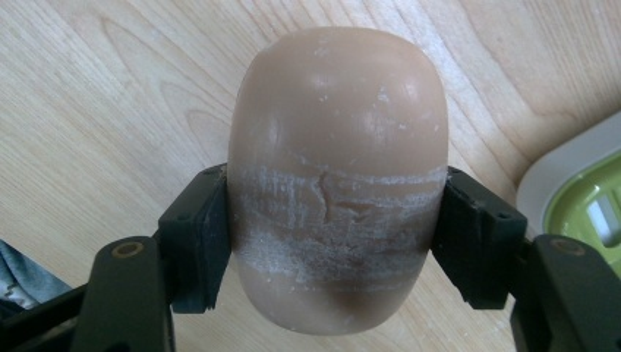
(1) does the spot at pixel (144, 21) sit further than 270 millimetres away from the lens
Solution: no
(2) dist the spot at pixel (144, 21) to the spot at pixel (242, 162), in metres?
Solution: ~0.090 metres
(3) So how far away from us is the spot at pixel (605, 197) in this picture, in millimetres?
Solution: ~148 millimetres
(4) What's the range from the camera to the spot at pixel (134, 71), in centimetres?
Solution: ~13.1 centimetres
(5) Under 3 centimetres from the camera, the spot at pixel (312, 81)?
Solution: no
